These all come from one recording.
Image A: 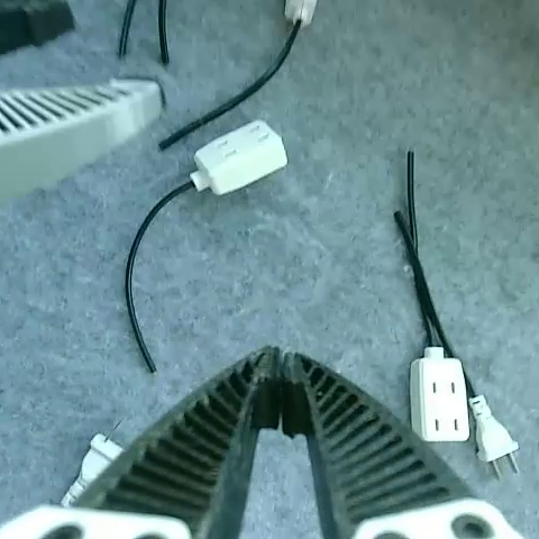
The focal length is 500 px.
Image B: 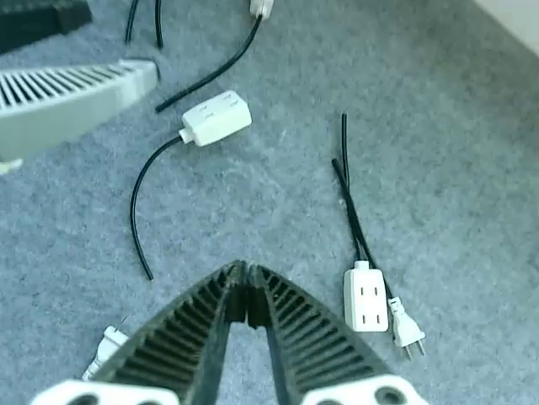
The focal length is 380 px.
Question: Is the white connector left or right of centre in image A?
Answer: left

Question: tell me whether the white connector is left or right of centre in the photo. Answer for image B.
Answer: left

